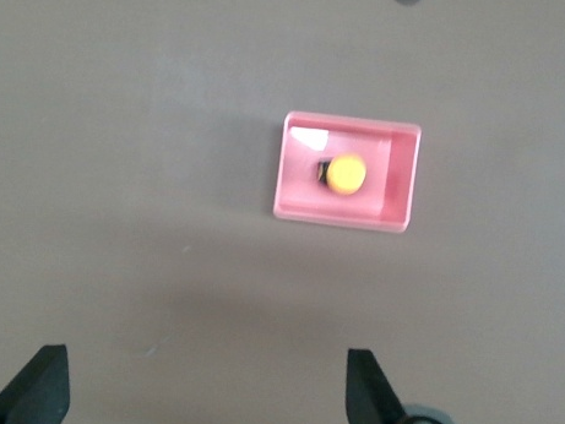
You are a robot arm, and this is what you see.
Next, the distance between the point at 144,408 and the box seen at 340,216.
about 13.5 in
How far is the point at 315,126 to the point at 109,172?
about 9.9 in
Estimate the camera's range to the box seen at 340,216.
about 21.3 in
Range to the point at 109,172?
about 21.8 in
